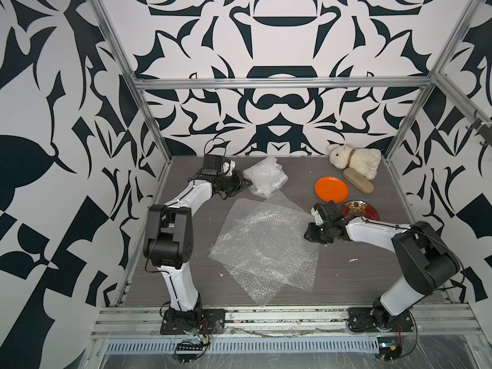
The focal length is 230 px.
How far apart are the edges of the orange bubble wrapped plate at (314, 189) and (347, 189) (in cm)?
15.3
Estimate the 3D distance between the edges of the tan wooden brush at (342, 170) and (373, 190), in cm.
16.9
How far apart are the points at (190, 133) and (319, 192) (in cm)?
69.8
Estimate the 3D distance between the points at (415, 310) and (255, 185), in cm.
75.5
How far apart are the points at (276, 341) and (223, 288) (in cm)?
24.5
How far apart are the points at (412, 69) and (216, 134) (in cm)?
89.6
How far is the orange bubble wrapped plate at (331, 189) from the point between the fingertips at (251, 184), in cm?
39.1
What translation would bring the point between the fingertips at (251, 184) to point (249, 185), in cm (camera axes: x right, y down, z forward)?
-0.7, 0.3, -2.5
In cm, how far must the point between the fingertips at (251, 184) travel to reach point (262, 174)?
6.0
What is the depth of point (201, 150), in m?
1.242
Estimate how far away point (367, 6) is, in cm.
76.0
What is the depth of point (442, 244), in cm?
49.1
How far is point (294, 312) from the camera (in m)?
0.787
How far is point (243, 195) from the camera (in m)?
0.905
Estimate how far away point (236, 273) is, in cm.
85.3
